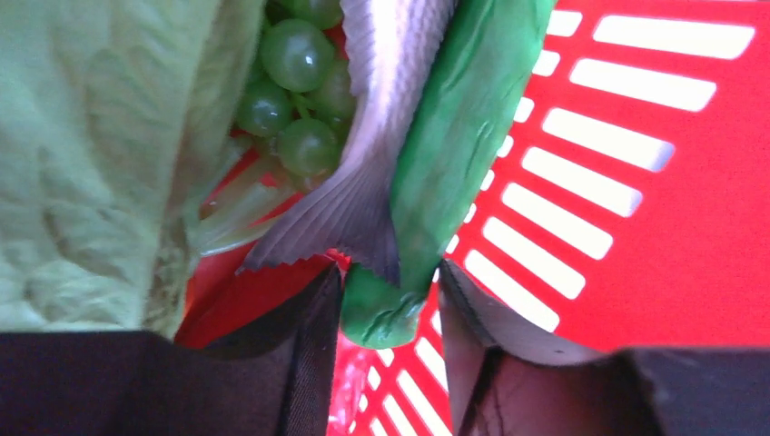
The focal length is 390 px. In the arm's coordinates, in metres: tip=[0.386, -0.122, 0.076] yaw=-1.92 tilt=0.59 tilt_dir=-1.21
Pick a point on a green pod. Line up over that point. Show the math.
Green pod: pixel (453, 135)
Spot straight below the gripper: (391, 269)
Offset right in the picture ≈ 0.010 m
Offset up in the picture ≈ 0.056 m
Picture right, in the arm's axes = (cos(yaw), sin(yaw)) = (cos(-1.92), sin(-1.92)) = (-0.342, -0.940)
Picture up, in the arm's axes = (-sin(yaw), cos(yaw)) = (0.940, -0.342)
Move = offset right × picture right + offset up × picture up = 0.010 × (-0.342, -0.940) + 0.056 × (0.940, -0.342) = (0.049, -0.029) m
Target = tip + move = (0.386, -0.122) + (0.049, -0.029) = (0.435, -0.151) m
Length of the move = √(0.049² + (-0.029)²) = 0.057 m
Lined up to begin with (within 0.02 m)? 0.057 ≥ 0.02, so no
